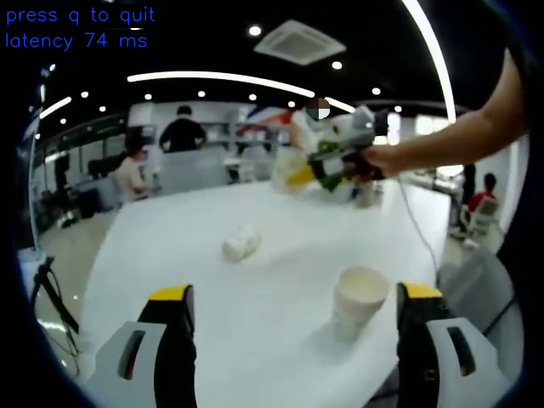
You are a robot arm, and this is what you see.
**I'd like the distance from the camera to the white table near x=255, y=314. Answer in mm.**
roughly 263 mm

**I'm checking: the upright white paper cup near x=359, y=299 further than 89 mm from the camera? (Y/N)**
Y

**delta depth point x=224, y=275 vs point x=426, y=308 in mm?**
roughly 287 mm

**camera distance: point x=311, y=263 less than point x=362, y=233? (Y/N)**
Y

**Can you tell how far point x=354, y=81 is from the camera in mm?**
roughly 3454 mm

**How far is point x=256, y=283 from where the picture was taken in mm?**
roughly 339 mm

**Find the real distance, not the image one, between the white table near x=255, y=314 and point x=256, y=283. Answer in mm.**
roughly 81 mm

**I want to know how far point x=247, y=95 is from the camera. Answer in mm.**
roughly 4735 mm

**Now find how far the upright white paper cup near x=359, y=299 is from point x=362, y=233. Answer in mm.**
roughly 428 mm

